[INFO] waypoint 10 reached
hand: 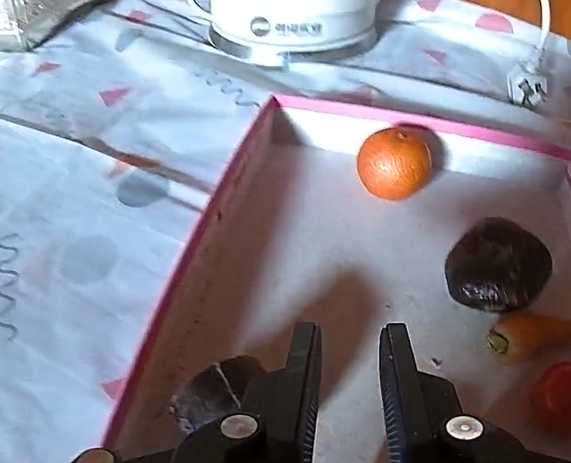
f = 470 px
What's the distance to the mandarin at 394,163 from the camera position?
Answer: Approximately 22.6 centimetres
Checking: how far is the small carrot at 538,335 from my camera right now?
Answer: Approximately 16.7 centimetres
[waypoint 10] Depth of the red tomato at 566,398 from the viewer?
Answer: Approximately 14.4 centimetres
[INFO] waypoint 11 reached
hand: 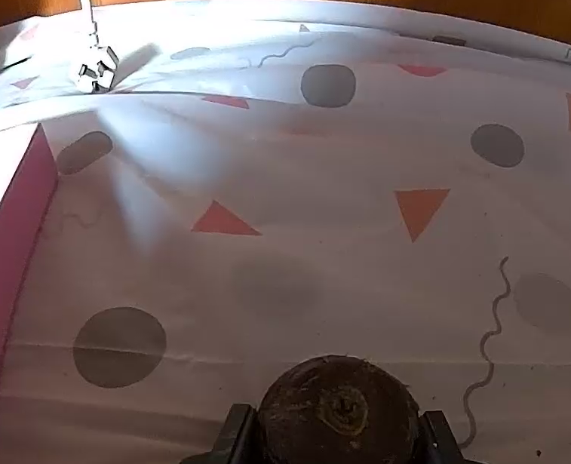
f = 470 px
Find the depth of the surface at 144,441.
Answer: Approximately 11.0 centimetres
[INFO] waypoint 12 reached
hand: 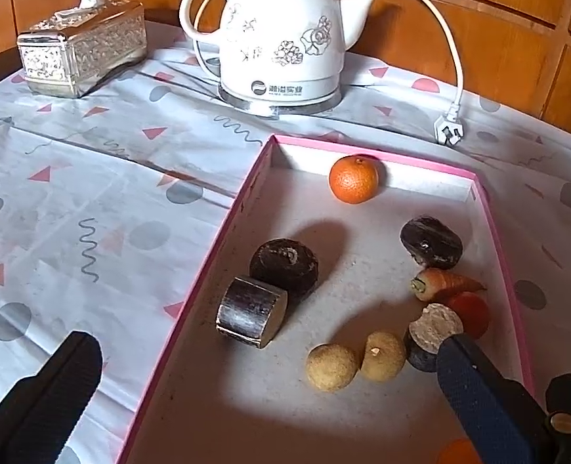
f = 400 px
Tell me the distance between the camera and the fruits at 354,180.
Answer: Approximately 30.4 centimetres
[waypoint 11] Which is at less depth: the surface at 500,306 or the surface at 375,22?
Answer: The surface at 500,306
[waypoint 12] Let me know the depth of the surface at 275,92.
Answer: Approximately 42.3 centimetres
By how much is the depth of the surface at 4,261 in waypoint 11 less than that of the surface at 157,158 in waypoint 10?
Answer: 12.9 centimetres
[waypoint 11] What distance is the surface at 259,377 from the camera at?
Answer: Approximately 12.7 centimetres
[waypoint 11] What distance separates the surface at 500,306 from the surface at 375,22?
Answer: Approximately 28.9 centimetres
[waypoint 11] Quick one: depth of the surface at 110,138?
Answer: Approximately 22.1 centimetres
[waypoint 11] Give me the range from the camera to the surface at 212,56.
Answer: Approximately 32.1 centimetres
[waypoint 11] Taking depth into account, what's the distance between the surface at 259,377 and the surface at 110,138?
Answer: Approximately 15.3 centimetres
